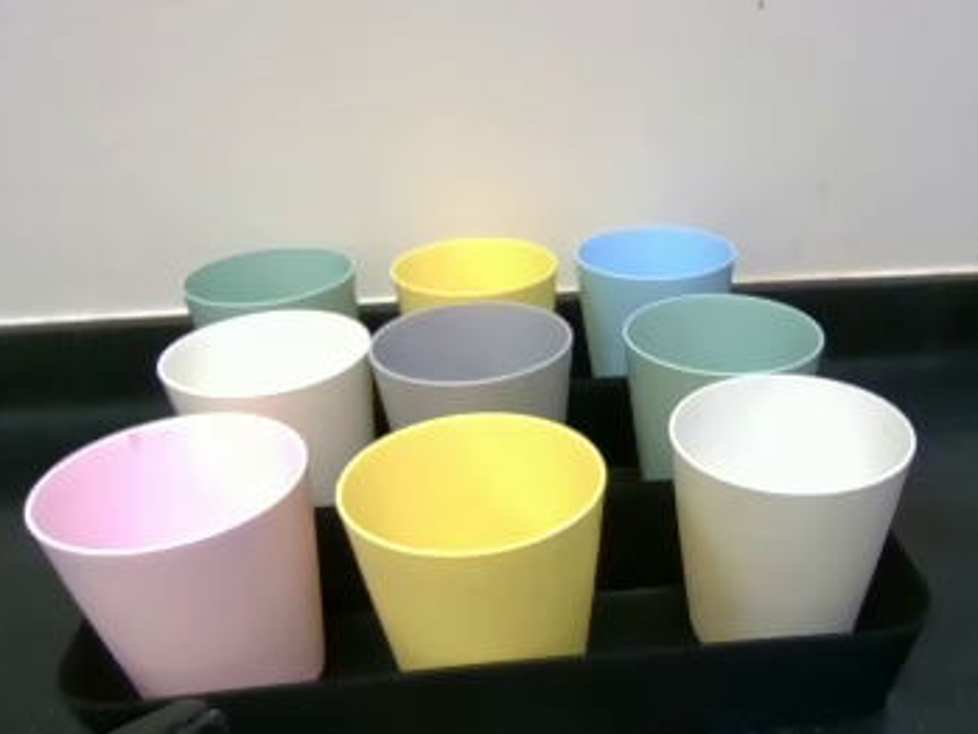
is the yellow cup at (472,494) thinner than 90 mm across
yes
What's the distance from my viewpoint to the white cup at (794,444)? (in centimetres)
Approximately 30.5 cm.
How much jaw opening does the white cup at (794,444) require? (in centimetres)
Just about 6.3 cm.
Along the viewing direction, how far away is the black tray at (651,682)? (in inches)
Depth: 10.6 in.
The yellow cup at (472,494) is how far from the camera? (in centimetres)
About 30.1 cm from the camera.
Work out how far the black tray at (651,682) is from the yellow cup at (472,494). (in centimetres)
They're about 8.6 cm apart.
